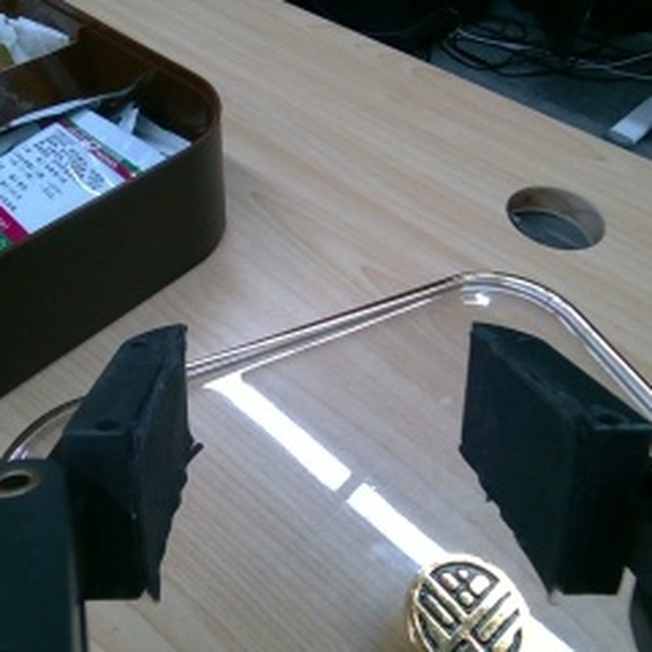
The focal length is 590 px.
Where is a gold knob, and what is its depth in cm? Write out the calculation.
Location: (465, 609)
Opposite edges: (411, 603), (525, 603)
Size in pixels = 525 - 411 = 114 px
Actual size ≈ 3.2 cm
Distance from the camera = focal length × actual size / size in pixels = 590 × 3.2 / 114 = 16.6 cm
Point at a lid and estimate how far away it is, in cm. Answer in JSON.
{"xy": [571, 319], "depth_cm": 26.0}
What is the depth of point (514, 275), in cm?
28.1
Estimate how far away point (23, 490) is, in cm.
6.4
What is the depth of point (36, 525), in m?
0.059
